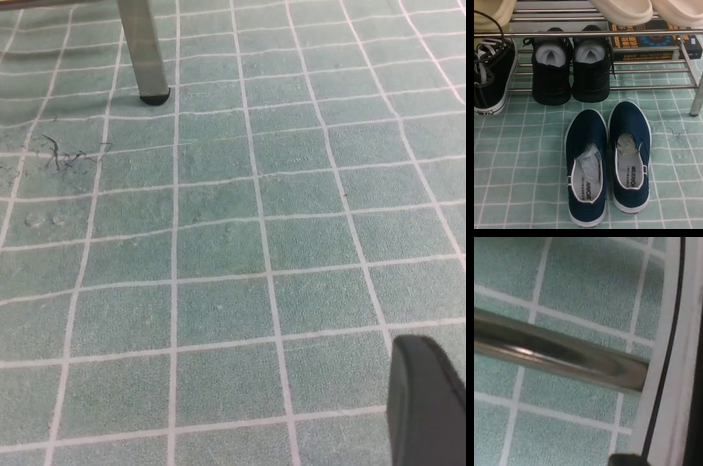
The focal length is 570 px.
How far do you reckon the surface at (544, 431) is from the surface at (599, 314)?
A. 16.1 centimetres
B. 11.2 centimetres
C. 5.4 centimetres
D. 7.8 centimetres
C

Give the depth of the surface at (544, 431) relative to the camera.
A. 11.2 centimetres
B. 45.2 centimetres
C. 22.5 centimetres
D. 5.6 centimetres
C

Where along the depth axis is the surface at (506, 408), counting from the camera?
A. 21.7 centimetres
B. 38.3 centimetres
A

In this image, is the surface at (530, 281) over 10 centimetres away from the camera?
A. Yes
B. No
A

Guess how far the surface at (513, 370) is from the lens.
A. 21.9 centimetres
B. 32.4 centimetres
A

Straight-line distance, the surface at (607, 443) to the surface at (530, 281)?
A. 16.1 centimetres
B. 7.4 centimetres
B

camera to the surface at (607, 443) distance pls
A. 40.8 centimetres
B. 24.0 centimetres
B

